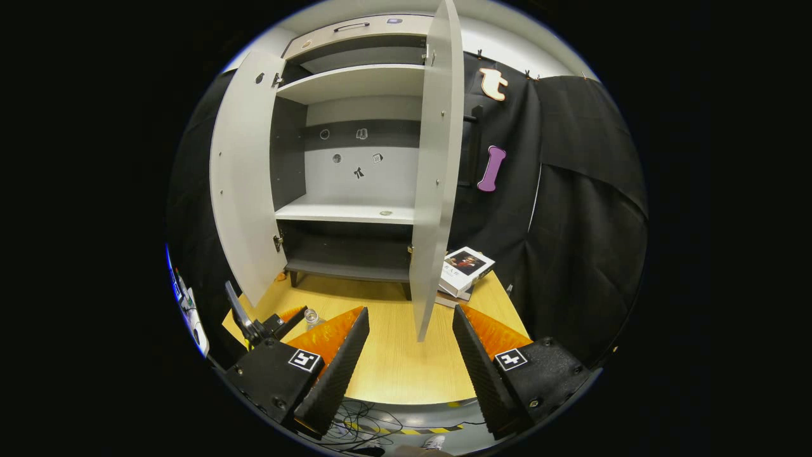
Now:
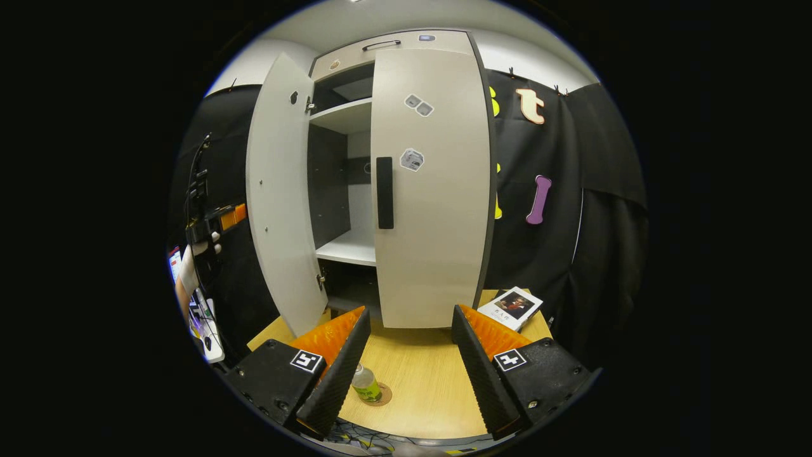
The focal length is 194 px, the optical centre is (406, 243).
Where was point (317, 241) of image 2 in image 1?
[276, 204]
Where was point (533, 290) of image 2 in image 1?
[487, 254]
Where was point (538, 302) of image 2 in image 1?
[489, 262]
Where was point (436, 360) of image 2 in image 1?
[391, 314]
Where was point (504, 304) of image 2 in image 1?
[453, 262]
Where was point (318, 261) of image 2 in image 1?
[277, 223]
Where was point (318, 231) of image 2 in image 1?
[277, 195]
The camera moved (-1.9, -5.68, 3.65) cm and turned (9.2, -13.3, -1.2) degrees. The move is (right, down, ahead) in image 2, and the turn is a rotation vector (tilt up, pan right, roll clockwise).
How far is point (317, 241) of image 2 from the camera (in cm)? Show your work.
Match in image 1: (276, 204)
Lens distortion: too large to triangulate
Depth ≈ 55.1 cm
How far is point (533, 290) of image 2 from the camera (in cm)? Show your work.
Match in image 1: (487, 254)
Lens distortion: too large to triangulate
Depth ≈ 100.4 cm
